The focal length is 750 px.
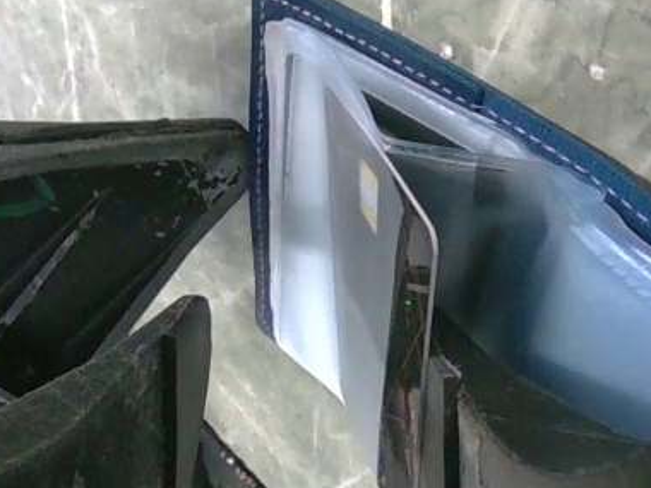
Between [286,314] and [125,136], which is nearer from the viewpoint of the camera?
[125,136]

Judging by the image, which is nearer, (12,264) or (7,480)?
(7,480)

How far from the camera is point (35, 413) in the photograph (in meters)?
0.089

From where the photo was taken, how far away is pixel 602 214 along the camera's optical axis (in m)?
0.106

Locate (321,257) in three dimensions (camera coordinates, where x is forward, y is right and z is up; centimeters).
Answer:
(16.5, -0.1, -0.3)

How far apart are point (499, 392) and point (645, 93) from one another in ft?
0.144

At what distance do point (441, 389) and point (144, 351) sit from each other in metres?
0.044

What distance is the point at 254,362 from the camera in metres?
0.254

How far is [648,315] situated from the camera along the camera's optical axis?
0.338 ft

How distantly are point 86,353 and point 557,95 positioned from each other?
0.405 ft

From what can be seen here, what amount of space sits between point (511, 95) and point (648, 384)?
48 mm

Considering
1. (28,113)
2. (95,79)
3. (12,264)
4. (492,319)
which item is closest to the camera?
(492,319)

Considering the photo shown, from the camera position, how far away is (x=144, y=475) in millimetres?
102

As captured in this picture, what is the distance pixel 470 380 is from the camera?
0.322 ft

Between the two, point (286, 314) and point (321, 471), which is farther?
point (321, 471)

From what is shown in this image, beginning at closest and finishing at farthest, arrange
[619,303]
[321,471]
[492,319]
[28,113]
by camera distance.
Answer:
[619,303] < [492,319] < [321,471] < [28,113]

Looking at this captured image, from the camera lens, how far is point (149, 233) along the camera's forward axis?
0.577ft

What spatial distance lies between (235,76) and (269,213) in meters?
0.036

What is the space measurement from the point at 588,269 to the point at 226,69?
0.112 metres

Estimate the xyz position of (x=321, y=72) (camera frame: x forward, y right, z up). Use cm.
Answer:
(14.4, -0.1, 3.3)

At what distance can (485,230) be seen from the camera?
0.404ft

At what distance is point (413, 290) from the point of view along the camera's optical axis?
127 millimetres

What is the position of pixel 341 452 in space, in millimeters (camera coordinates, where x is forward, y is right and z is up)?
(224, 5, -62)
